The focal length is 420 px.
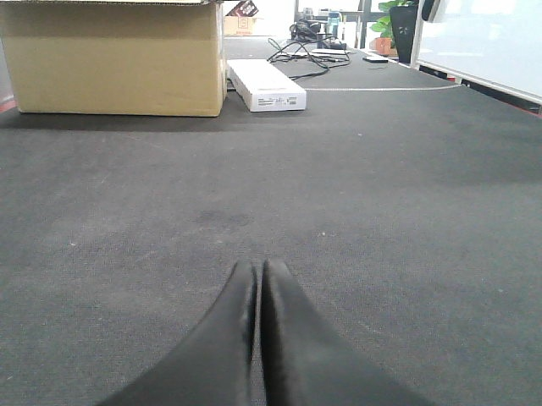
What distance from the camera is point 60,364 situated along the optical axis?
1.025 ft

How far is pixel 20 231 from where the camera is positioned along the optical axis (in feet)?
1.602

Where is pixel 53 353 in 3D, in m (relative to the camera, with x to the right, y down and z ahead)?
(-0.160, 0.129, 0.323)

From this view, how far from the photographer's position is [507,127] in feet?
3.029

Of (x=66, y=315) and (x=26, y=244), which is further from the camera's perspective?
(x=26, y=244)

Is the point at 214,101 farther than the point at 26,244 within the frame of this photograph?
Yes

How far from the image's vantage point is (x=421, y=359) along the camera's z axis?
32.2 cm

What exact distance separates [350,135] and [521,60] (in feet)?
2.038

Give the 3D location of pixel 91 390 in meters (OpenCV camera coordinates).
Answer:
(-0.118, 0.142, 0.292)

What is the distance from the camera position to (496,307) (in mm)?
376

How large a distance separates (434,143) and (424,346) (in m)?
0.567

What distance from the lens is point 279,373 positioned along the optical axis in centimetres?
8.3

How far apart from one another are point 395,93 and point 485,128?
0.380m

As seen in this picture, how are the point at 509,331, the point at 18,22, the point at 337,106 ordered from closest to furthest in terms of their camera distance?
the point at 509,331 → the point at 18,22 → the point at 337,106

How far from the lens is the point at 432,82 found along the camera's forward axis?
4.672 feet

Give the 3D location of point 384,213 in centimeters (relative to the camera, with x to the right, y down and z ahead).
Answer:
(15.6, 3.7, 54.3)

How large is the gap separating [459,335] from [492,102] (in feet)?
3.177

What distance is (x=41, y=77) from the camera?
91.8cm

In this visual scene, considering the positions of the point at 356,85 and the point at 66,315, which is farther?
the point at 356,85

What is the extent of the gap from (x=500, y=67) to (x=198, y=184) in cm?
104.1

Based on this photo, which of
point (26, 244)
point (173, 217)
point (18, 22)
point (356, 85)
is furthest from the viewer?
point (356, 85)

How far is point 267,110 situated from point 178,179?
45.9 cm

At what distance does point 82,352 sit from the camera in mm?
323
